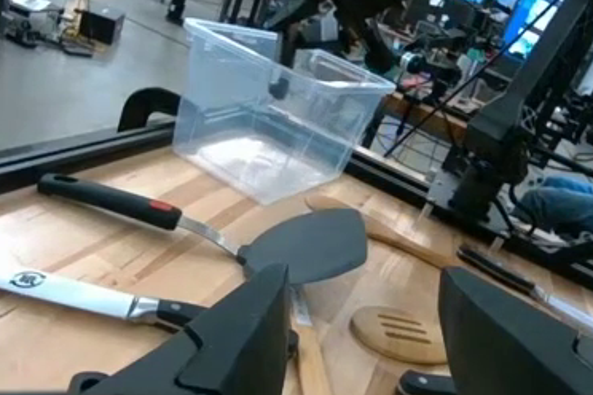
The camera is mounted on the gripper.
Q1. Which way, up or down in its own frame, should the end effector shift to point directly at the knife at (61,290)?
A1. Down

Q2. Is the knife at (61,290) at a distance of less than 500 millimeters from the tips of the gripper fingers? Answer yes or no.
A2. Yes

